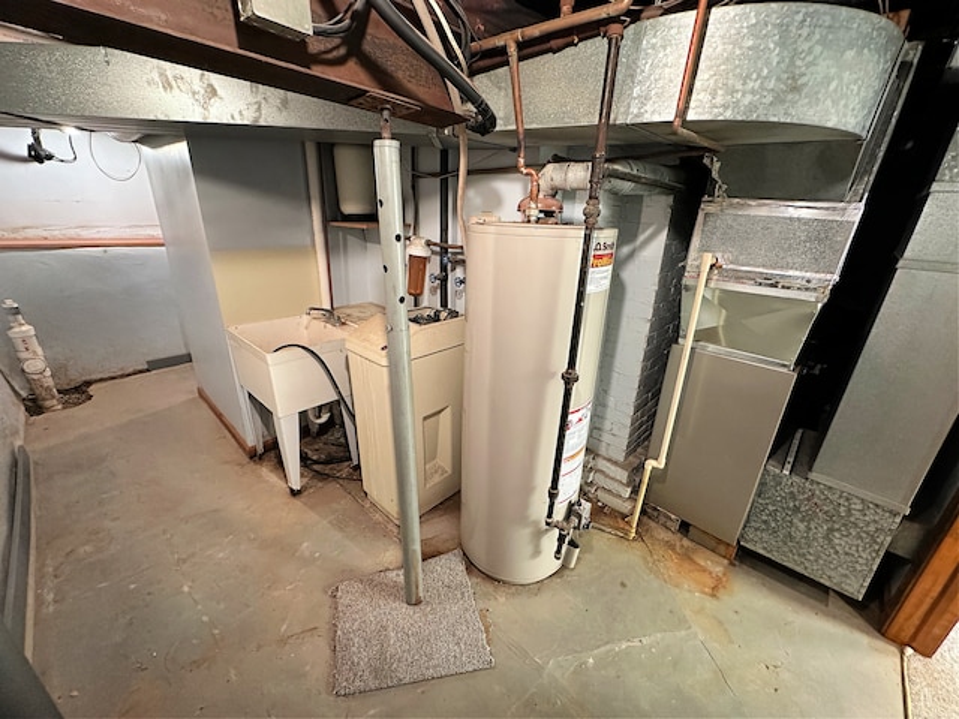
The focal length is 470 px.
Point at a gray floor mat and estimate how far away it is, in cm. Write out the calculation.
Position in the image: (408, 629)
Endpoints: (336, 650), (475, 608)
Span in pixels = √((475 - 336)² + (650 - 608)²) = 145 px
Real span ≈ 48.0 cm
Depth = focal length × real span / span in pixels = 470 × 48.0 / 145 = 155.6 cm
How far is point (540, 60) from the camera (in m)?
1.247
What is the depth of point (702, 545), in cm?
191.9
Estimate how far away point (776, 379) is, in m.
1.548
